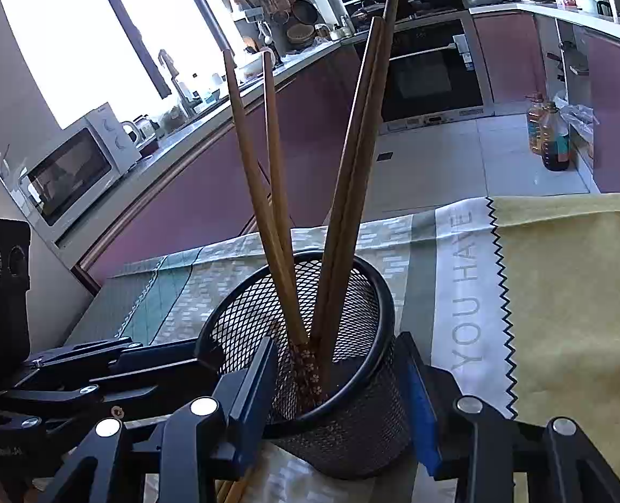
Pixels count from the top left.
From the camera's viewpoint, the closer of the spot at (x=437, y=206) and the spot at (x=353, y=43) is the spot at (x=437, y=206).
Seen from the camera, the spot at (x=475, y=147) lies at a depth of 1.70 meters.
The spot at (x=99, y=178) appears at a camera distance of 0.83 meters.
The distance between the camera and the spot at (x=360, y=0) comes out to 1.92 meters.
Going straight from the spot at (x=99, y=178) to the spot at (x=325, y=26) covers 2.20 meters.
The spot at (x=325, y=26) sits 2.19 meters from the camera.
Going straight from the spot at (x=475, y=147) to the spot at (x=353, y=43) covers 1.08 meters.
